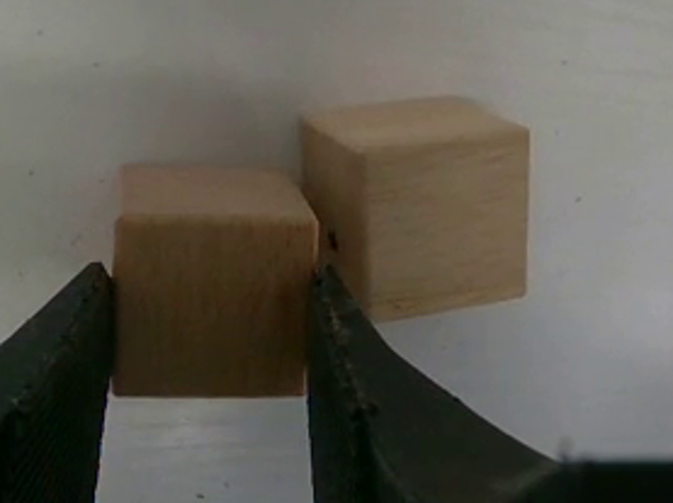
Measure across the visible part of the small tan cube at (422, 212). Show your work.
Real size ≈ 3.8 cm
Edges: (409, 100), (434, 312)
Size in the image = √((434 - 409)² + (312 - 100)²) = 213 px
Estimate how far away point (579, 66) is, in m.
0.19
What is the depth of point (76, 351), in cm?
11.3
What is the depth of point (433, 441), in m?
0.08
